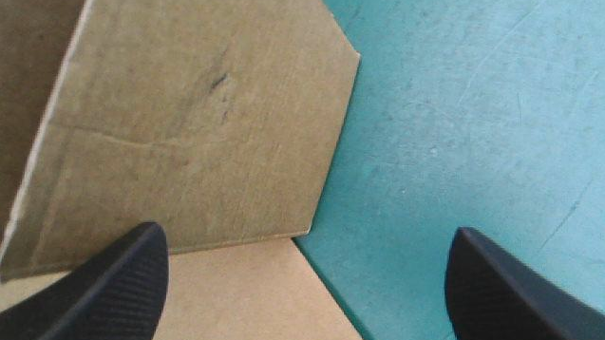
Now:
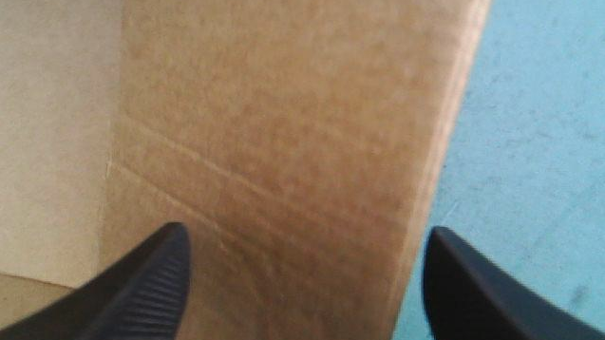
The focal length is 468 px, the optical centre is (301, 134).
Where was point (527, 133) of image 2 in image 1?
out of view
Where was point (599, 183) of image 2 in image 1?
out of view
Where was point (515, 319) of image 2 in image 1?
on the gripper
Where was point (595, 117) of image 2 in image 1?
out of view
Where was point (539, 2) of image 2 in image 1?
out of view
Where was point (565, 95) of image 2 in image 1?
out of view
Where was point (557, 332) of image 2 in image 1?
on the gripper
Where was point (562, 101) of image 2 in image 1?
out of view
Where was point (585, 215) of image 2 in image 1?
out of view
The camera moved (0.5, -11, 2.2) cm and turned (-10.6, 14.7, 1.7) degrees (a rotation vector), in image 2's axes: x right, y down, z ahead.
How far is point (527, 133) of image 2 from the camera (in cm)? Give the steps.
Match in image 1: out of view, so can't triangulate
Depth by eye ≈ 21.9 cm
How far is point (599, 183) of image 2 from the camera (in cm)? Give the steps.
Match in image 1: out of view, so can't triangulate
Depth by eye ≈ 21.9 cm
